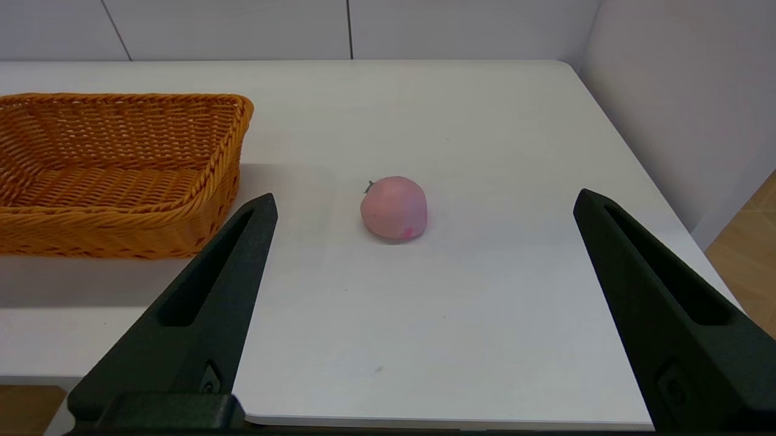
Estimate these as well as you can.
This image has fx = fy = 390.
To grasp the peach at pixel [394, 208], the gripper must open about 2.3 inches.
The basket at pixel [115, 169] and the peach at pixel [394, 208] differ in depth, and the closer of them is the peach.
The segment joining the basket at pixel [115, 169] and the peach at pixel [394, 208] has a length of 12.9 inches.
